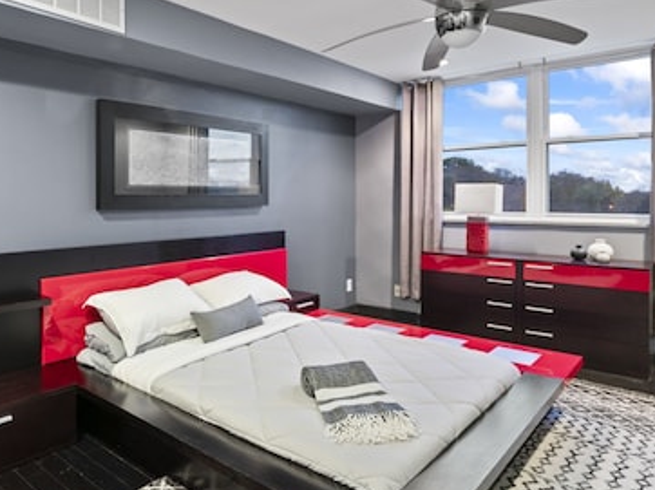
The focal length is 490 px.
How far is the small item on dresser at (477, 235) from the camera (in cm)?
459.0
